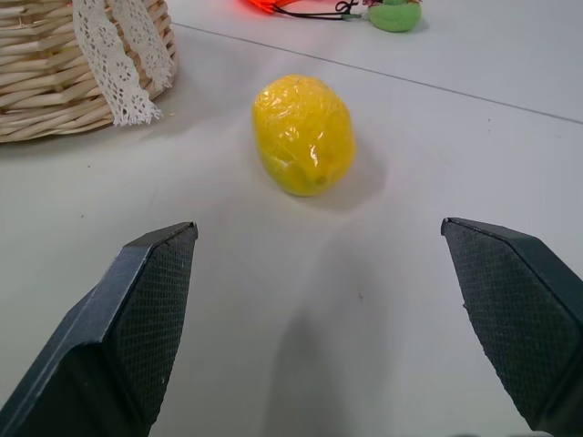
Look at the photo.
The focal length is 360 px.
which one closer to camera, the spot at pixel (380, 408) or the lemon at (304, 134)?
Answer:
The spot at pixel (380, 408), by the look of it.
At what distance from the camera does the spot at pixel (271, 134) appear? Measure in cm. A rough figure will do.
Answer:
That's 18 centimeters.
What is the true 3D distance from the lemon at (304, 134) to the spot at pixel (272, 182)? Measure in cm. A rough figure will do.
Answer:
About 4 centimeters.
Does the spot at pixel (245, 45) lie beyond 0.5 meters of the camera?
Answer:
no
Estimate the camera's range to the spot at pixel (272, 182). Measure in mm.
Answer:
199 millimeters, roughly.
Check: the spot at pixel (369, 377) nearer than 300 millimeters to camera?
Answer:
yes
